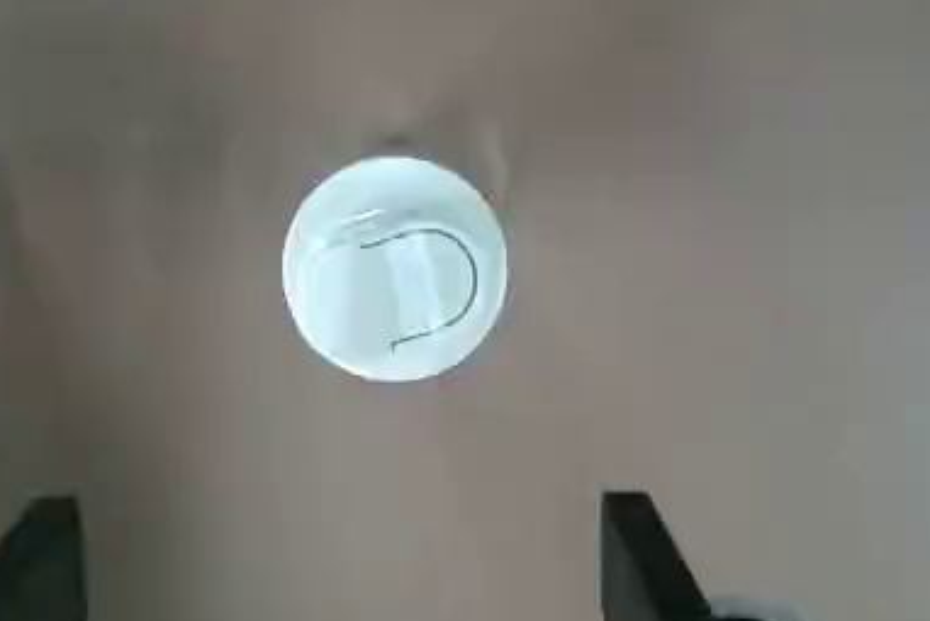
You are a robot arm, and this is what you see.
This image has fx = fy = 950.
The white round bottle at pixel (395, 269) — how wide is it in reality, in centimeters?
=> 5.4 cm
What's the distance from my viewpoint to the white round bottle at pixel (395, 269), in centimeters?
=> 21.7 cm
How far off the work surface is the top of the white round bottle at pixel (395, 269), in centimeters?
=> 25.1 cm
